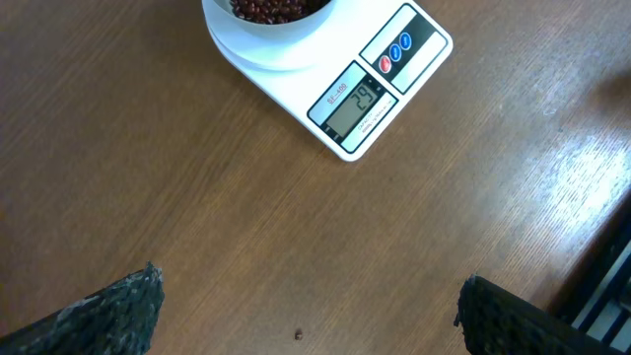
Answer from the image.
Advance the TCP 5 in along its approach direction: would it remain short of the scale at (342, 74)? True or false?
True.

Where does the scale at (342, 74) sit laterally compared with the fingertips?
2.4 cm to the right.

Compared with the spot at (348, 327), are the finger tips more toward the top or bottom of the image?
Top.

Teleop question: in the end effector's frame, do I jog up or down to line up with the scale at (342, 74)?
Up.

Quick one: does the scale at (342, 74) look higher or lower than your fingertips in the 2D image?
Higher.

